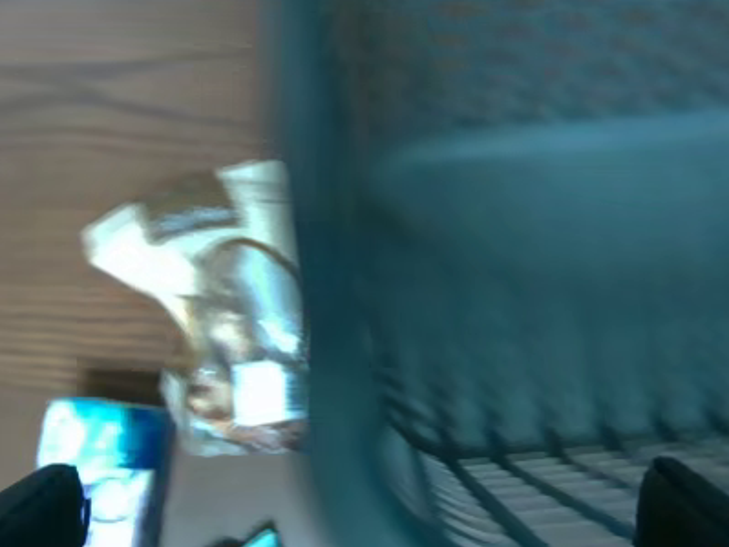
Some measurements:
Input: Compute the depth of the beige snack packet in camera coordinates. Answer in inches.
Output: The distance from the camera to the beige snack packet comes out to 16.3 inches.
Input: For alignment with the beige snack packet, is a rightward move of the end effector required?
Output: No
